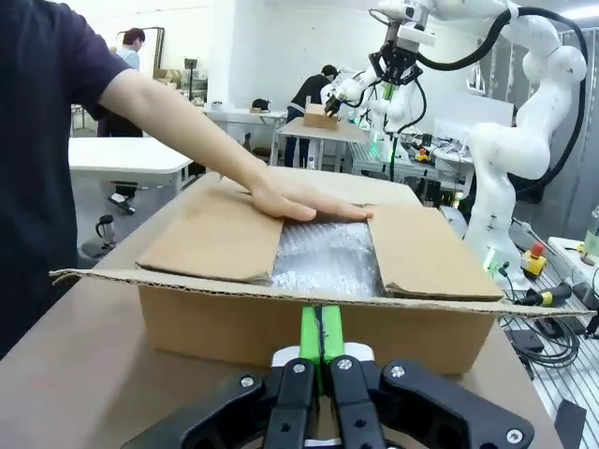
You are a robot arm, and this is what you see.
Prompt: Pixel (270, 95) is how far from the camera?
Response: 504.3 cm

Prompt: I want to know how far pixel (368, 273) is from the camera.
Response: 33.0 cm

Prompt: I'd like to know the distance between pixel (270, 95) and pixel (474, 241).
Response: 483.2 cm

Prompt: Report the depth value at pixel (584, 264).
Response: 78.0 cm

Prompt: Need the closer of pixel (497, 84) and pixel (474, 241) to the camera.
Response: pixel (474, 241)

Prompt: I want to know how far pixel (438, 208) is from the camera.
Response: 227.5 cm

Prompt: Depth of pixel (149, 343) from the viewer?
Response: 32.8 cm

